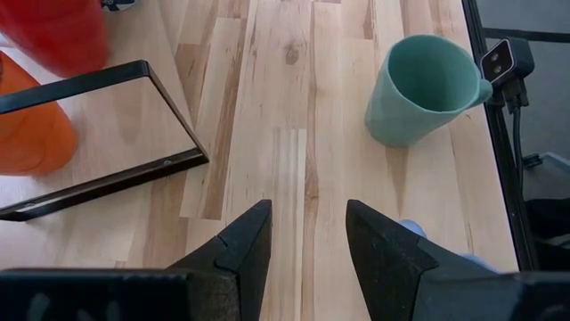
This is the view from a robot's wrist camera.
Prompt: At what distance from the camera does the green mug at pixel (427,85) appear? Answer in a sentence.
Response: The green mug at pixel (427,85) sits 32.1 centimetres from the camera.

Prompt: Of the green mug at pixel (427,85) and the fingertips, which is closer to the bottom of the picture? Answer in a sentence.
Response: The fingertips are closer to the bottom edge than the green mug at pixel (427,85).

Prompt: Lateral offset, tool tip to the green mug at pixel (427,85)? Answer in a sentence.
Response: The left-right offset of the green mug at pixel (427,85) with respect to the end effector is 14.7 centimetres right.

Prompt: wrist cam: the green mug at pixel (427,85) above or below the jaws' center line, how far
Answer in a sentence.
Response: To line the gripper up with the green mug at pixel (427,85) in its own frame, it must move 2.8 centimetres up.

